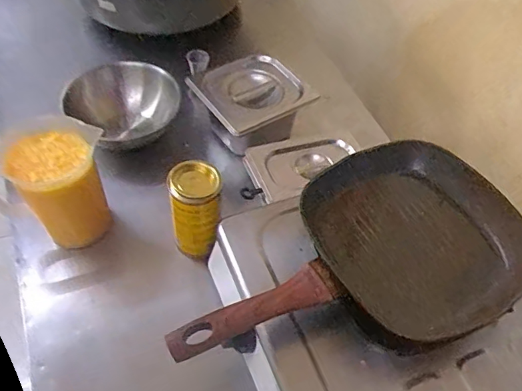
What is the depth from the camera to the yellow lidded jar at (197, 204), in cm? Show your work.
Edge pixels: (195, 160), (195, 259)
Real span across the line of sight ~ 14.3 cm
Apparent span = 259 - 160 = 99 px
Focal length ~ 490 px
Depth = focal length * real span / apparent span = 490 * 14.3 / 99 = 70.8 cm
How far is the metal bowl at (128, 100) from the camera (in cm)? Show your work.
Edge pixels: (61, 105), (180, 105)
Real span across the line of sight ~ 21.7 cm
Apparent span = 180 - 61 = 119 px
Depth = focal length * real span / apparent span = 490 * 21.7 / 119 = 89.4 cm
